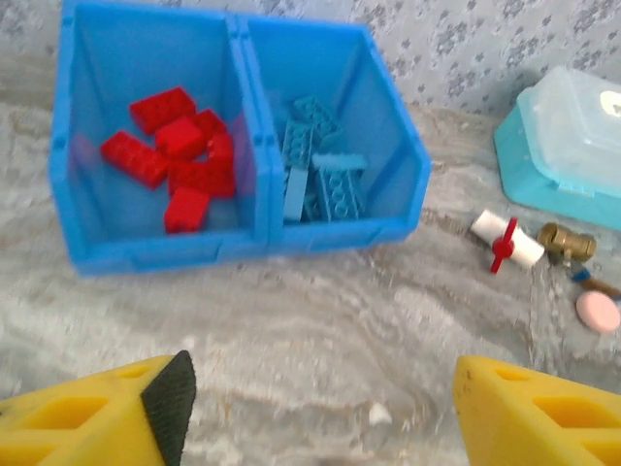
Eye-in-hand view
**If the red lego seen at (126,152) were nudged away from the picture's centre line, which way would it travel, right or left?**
Left

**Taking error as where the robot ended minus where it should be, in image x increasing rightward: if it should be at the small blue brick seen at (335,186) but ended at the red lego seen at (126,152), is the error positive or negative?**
Negative

